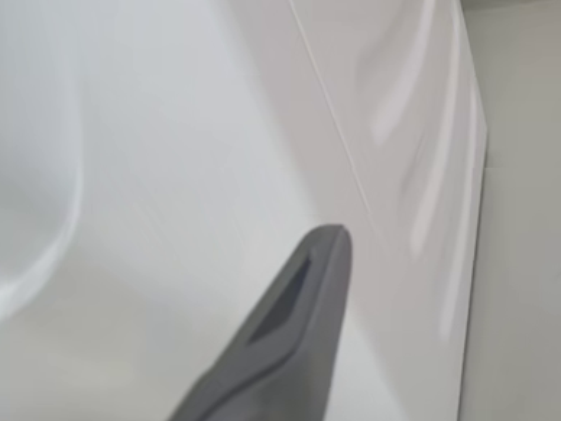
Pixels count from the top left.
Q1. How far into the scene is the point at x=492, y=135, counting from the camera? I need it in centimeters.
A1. 80.1

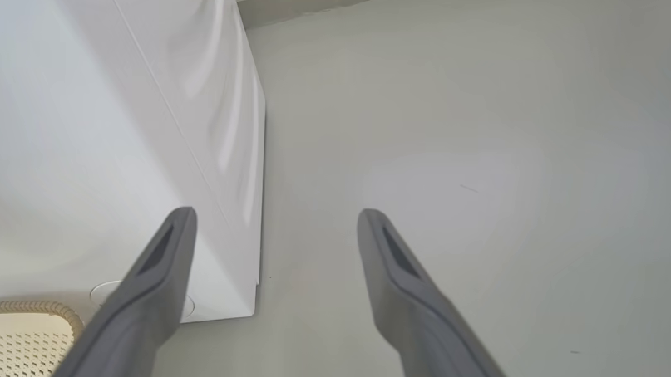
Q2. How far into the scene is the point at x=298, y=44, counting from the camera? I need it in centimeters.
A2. 91.3

